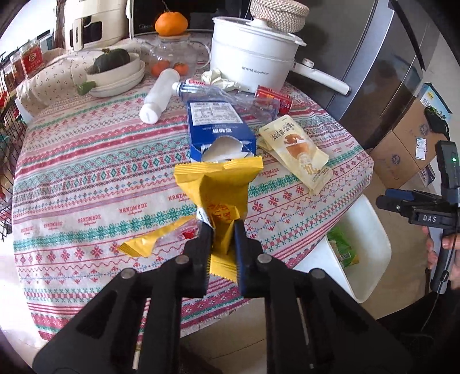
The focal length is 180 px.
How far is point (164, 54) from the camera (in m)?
0.350
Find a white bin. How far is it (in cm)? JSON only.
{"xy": [360, 225], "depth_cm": 38.4}
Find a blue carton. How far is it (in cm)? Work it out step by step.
Position in the image: (211, 120)
Endpoints: (188, 131), (248, 126)
Apparent size = √((248 − 188)² + (131 − 126)²) = 60 px
Real size ≈ 9.0 cm
Depth = focal length × real size ÷ apparent size = 180 × 9.0 ÷ 60 = 27.0 cm
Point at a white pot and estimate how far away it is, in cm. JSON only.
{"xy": [251, 53], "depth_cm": 30.7}
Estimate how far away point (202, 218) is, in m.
0.115
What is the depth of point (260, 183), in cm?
27.0
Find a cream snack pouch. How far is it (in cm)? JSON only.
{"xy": [285, 138], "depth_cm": 29.7}
